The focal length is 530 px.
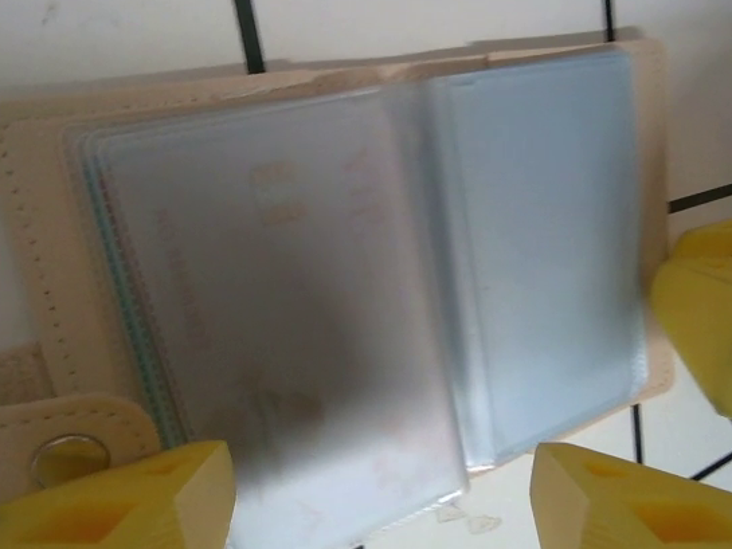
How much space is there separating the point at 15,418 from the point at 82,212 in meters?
0.04

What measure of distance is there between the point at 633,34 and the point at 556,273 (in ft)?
0.24

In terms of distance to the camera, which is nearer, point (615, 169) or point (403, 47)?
point (403, 47)

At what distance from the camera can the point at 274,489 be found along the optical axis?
0.11 metres

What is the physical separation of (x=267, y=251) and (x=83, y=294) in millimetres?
33

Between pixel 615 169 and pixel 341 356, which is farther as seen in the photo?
pixel 615 169

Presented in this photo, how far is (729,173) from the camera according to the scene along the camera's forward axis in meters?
0.17

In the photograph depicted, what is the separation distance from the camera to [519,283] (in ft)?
0.43

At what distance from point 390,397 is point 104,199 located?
70mm

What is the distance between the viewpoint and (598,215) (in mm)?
139

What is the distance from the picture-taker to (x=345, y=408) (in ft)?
0.38

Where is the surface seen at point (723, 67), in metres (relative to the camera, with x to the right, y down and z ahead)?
(0.113, -0.065, 0.164)

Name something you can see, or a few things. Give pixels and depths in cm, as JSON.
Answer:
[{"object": "whitish card", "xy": [284, 310], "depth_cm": 10.7}, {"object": "metal snap", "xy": [66, 459], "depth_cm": 8.7}]

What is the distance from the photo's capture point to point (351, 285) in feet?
0.37

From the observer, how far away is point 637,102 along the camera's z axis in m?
0.14

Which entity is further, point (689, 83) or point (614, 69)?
point (689, 83)

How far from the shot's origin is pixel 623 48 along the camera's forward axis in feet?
0.47

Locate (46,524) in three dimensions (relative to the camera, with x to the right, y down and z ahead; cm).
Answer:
(-4.0, 3.1, 6.7)
